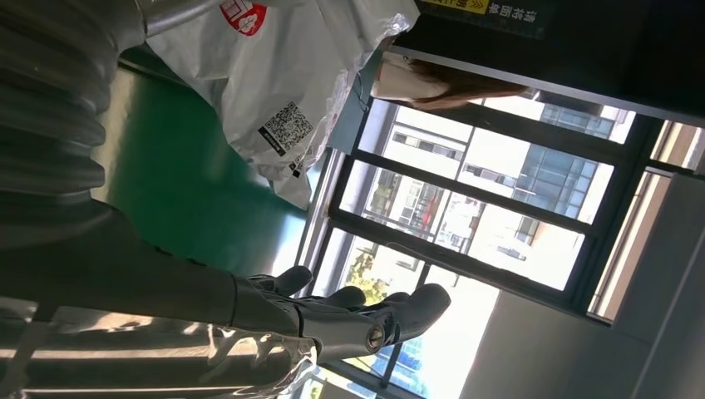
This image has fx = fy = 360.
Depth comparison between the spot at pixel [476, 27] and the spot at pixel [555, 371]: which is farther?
the spot at pixel [555, 371]

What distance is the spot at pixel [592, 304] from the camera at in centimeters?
242 centimetres

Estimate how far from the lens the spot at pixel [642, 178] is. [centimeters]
237 centimetres

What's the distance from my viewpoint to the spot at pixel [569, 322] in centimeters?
239 centimetres

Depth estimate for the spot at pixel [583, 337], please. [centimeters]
235 centimetres

